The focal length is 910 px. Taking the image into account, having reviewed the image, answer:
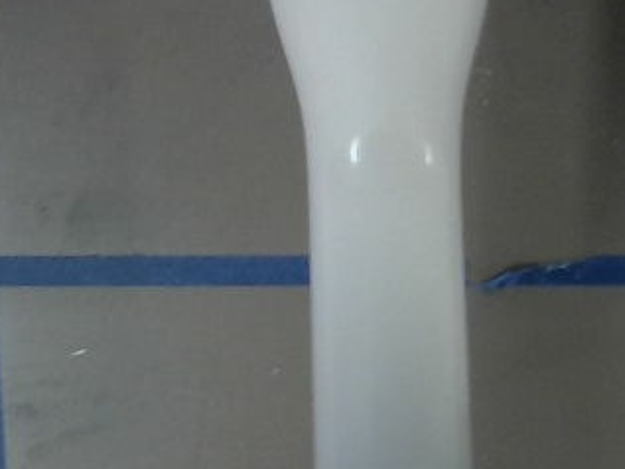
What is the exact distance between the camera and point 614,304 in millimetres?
291

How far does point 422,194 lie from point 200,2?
0.161 meters

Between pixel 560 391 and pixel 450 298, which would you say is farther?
pixel 560 391

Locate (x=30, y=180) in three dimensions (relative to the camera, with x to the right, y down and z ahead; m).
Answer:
(-0.087, -0.017, 0.284)

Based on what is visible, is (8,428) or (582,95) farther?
(8,428)

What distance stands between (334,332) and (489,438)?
18.5 centimetres

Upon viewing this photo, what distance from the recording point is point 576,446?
0.302 metres

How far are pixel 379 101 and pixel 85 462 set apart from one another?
21.4 centimetres

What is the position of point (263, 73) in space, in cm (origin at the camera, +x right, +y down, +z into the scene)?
(-1.5, -4.9, 27.7)

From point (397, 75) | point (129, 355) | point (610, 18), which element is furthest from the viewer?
point (129, 355)

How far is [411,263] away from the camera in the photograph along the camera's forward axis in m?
0.132

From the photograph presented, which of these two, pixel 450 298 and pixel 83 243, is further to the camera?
pixel 83 243

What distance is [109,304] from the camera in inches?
11.53

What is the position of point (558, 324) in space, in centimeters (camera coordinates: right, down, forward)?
(8.0, 2.9, 29.3)

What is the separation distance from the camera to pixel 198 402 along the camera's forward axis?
0.984 feet

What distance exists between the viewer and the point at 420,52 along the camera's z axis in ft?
0.439

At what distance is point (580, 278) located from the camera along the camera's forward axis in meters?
0.289

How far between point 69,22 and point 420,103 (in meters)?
0.171

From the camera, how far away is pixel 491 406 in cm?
29.9

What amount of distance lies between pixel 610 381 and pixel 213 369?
13.0 centimetres

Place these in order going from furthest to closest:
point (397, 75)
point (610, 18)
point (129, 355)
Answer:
point (129, 355) → point (610, 18) → point (397, 75)

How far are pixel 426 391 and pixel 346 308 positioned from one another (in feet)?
0.055

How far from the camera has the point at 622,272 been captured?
0.289 meters
